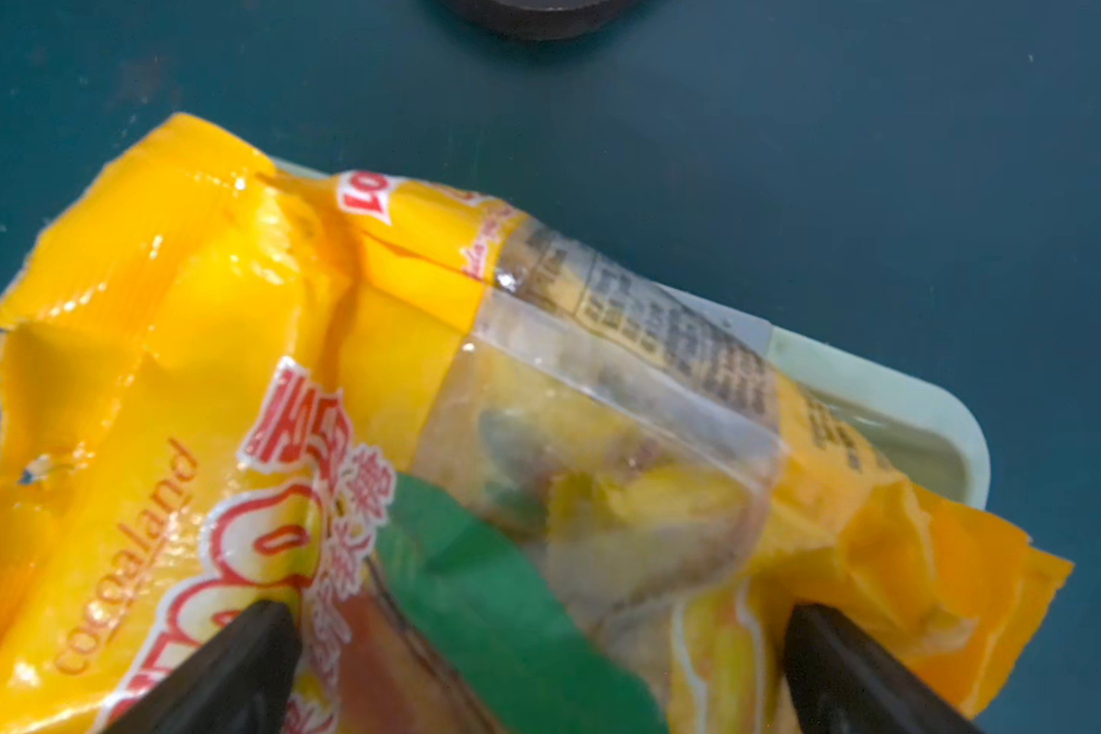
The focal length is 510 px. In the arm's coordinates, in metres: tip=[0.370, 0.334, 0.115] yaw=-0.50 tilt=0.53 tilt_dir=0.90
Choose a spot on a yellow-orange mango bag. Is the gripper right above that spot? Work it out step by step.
Yellow-orange mango bag: at (348, 402)
Going straight down, the gripper lands at: (505, 500)
Gap right in the picture ≈ -0.034 m
Gap up in the picture ≈ 0.039 m
Picture right, in the arm's axes = (cos(yaw), sin(yaw)) = (cos(-0.50), sin(-0.50)) = (0.878, -0.479)
Picture up, in the arm's axes = (-sin(yaw), cos(yaw)) = (0.479, 0.878)
Move = gap right · picture right + gap up · picture up = -0.034 · (0.878, -0.479) + 0.039 · (0.479, 0.878) = (-0.011, 0.051) m
New position = tip + move = (0.370, 0.334) + (-0.011, 0.051) = (0.359, 0.385) m
Length of the move = √((-0.011)² + 0.051²) = 0.052 m
Lined up (within 0.02 m)? 0.052 ≥ 0.02, so no
